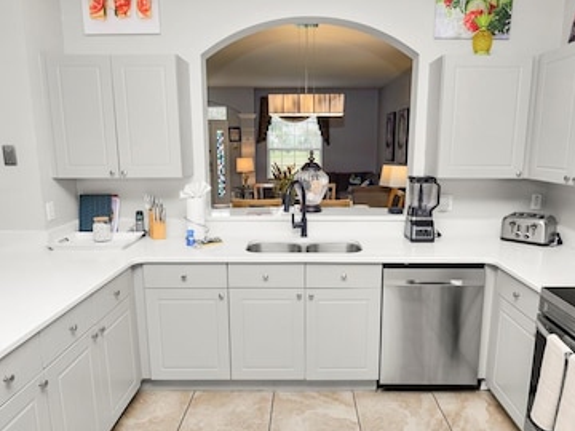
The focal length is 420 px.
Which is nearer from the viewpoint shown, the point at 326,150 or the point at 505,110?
the point at 505,110

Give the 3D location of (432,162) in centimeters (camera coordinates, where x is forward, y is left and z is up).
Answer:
(280, -98, 36)

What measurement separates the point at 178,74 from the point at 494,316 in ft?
7.90

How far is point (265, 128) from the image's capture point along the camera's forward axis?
30.8 ft

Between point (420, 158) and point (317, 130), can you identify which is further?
point (317, 130)

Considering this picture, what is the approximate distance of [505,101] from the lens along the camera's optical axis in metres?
2.55

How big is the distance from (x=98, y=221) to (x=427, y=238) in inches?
83.8

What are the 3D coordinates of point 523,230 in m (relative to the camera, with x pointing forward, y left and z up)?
(2.68, -1.54, -0.10)

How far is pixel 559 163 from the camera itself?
2297 millimetres

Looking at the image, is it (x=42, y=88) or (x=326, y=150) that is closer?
(x=42, y=88)

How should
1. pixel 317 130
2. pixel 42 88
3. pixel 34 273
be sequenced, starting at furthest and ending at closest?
pixel 317 130, pixel 42 88, pixel 34 273

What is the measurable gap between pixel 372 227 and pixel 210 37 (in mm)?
1717

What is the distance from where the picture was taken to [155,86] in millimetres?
2640

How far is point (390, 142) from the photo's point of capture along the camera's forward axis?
8.66 meters

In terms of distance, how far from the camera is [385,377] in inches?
101

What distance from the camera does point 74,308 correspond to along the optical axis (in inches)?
73.7

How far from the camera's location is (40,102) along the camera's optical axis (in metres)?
2.63

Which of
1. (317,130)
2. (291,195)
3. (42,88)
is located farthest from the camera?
(317,130)

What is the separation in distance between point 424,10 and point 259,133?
23.1 ft

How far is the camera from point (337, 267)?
244 cm

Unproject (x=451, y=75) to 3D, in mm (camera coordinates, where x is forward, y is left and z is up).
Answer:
(2560, -1013, 857)

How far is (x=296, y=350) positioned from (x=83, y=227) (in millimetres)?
1703

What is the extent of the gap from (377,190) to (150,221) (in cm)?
433
